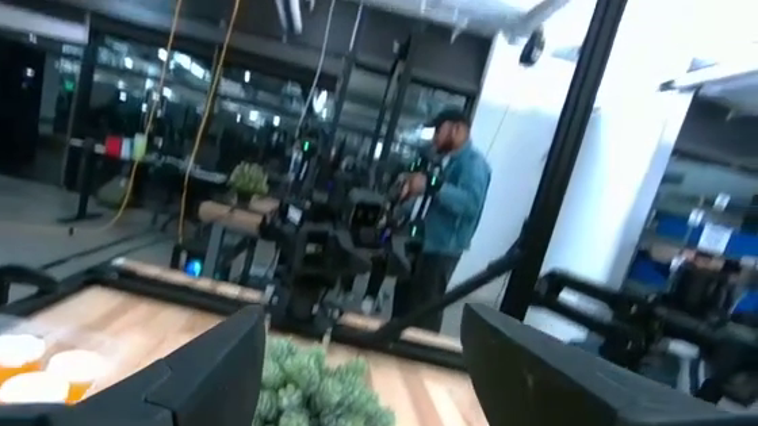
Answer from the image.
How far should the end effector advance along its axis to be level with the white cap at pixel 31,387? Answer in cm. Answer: 18.4
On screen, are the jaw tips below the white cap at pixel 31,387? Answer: no
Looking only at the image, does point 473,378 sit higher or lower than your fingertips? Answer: lower
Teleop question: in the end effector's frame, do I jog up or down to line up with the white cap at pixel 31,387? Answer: down
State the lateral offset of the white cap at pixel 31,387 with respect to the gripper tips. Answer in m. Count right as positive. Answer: -0.242
